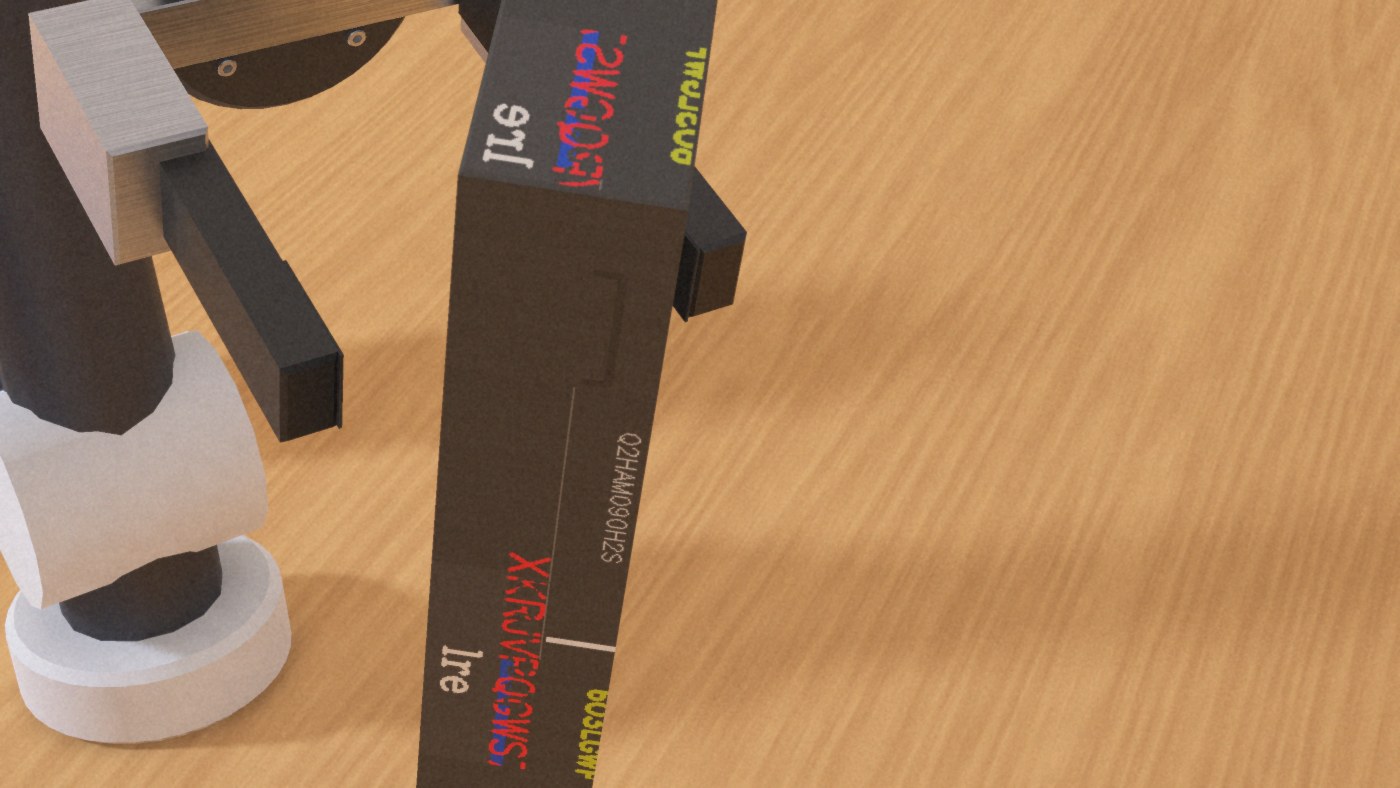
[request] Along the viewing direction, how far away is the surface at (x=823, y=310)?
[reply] 113.7 cm
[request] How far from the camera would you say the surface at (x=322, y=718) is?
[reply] 88.2 cm
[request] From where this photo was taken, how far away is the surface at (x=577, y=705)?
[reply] 47.1 cm
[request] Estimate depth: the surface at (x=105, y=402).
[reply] 82.5 cm
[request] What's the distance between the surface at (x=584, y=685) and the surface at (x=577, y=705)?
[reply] 0.7 cm
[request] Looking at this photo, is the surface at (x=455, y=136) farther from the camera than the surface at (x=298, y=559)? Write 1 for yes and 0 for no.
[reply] 1
